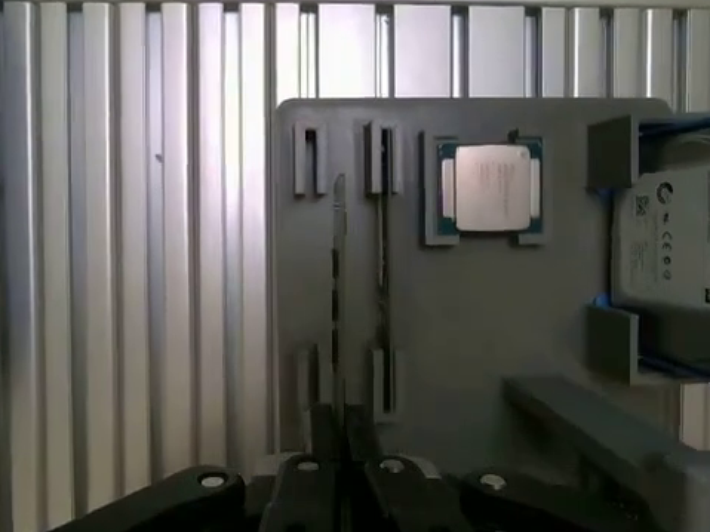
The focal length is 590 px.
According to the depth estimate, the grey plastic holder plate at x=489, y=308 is 11.8 inches from the camera.
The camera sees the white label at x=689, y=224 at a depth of 9.4 inches.
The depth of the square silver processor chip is 11.2 inches.
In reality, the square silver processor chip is 1.9 inches wide.
